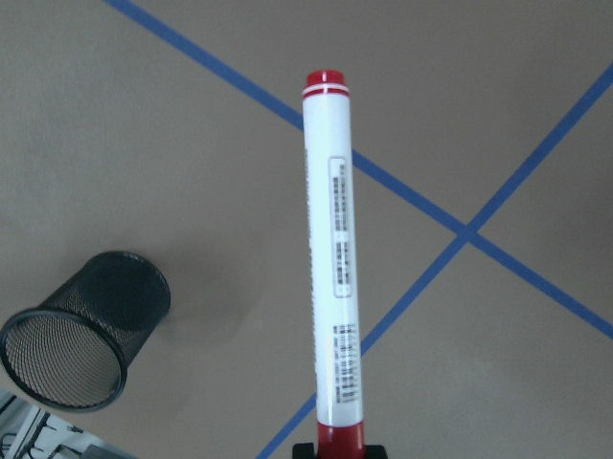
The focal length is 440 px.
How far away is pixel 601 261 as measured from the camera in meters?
0.35

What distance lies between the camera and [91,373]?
0.36 m

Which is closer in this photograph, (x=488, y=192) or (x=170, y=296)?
(x=488, y=192)

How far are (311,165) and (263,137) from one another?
209 millimetres

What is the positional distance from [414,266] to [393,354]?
90 millimetres

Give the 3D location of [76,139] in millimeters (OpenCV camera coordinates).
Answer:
(-181, -73, 348)

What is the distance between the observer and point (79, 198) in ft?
1.21

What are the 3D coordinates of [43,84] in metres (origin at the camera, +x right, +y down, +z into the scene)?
(-0.198, -0.111, 0.334)

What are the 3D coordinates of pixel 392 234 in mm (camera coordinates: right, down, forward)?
(69, 3, 357)

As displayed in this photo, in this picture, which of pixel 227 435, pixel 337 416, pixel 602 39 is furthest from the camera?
pixel 227 435

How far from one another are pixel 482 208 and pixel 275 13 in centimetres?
20.8

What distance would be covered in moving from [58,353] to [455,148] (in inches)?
13.86

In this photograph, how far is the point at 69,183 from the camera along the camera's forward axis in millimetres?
363

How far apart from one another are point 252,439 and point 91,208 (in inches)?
10.93

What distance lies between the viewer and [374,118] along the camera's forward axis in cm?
32.4

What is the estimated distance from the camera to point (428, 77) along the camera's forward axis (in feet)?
1.02

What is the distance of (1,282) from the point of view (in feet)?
1.33

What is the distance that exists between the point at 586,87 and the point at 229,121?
0.25 meters

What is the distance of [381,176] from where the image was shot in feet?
1.11

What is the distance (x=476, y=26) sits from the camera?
0.29 m

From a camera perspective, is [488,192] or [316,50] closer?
[316,50]

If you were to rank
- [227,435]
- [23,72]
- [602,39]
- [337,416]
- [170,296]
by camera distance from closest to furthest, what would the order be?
[337,416], [602,39], [23,72], [170,296], [227,435]
